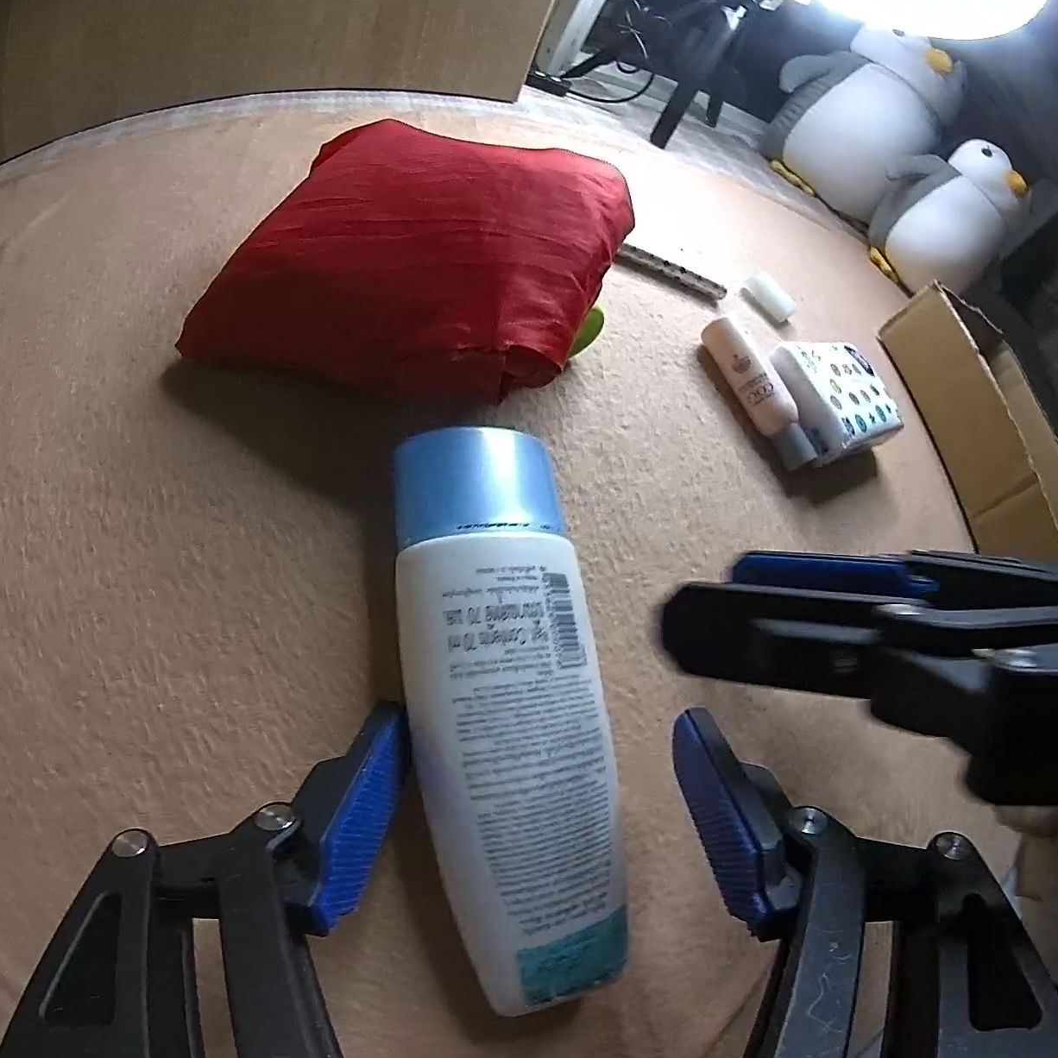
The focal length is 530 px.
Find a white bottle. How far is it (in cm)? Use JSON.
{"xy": [508, 734], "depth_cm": 10.3}
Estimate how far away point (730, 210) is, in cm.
28.9
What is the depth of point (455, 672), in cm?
10.7
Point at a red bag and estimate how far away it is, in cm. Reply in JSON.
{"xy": [418, 251], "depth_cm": 11.8}
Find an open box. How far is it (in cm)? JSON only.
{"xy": [971, 414], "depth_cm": 24.3}
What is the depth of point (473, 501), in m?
0.117
